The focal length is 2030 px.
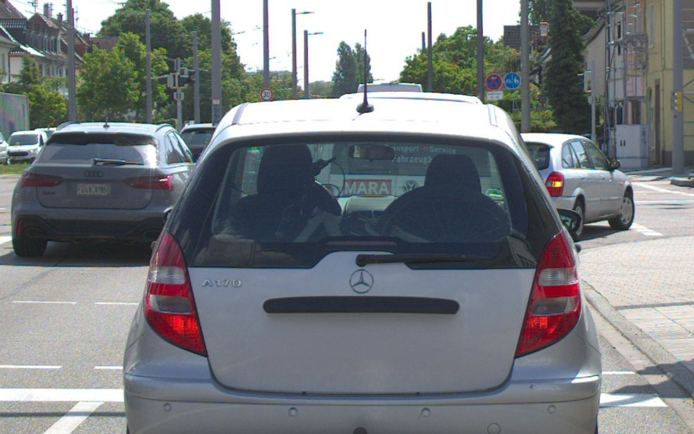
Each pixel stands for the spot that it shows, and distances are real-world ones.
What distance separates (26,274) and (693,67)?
43.9 m

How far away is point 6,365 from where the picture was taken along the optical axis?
12.2 metres

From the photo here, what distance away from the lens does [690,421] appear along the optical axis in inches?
399

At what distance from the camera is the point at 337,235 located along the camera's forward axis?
24.8 ft

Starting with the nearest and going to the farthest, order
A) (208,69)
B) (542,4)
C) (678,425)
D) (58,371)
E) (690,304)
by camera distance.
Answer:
(678,425) → (58,371) → (690,304) → (208,69) → (542,4)

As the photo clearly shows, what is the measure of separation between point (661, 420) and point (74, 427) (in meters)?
2.92

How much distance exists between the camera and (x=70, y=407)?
10.5 metres

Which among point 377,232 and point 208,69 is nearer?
point 377,232

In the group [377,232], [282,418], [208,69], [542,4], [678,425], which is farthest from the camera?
[542,4]

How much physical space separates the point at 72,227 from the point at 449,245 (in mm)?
14518

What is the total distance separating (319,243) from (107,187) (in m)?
13.4

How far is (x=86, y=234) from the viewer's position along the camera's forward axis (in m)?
21.0

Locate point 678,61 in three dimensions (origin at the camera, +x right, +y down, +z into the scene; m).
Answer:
(11.19, -5.20, 68.04)

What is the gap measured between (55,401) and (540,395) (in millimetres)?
4411

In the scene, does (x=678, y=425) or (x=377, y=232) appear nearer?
(x=377, y=232)

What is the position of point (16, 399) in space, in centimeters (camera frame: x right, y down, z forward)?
(-174, 95, 1079)

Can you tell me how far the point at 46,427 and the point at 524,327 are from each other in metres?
3.72

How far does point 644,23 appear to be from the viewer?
76980 millimetres

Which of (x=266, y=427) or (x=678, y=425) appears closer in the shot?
(x=266, y=427)

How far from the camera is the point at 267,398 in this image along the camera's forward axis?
685 centimetres

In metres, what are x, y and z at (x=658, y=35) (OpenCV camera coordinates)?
(10.96, -6.33, 70.87)

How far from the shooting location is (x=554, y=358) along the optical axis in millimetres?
6954

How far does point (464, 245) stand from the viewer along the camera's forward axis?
6.83 metres
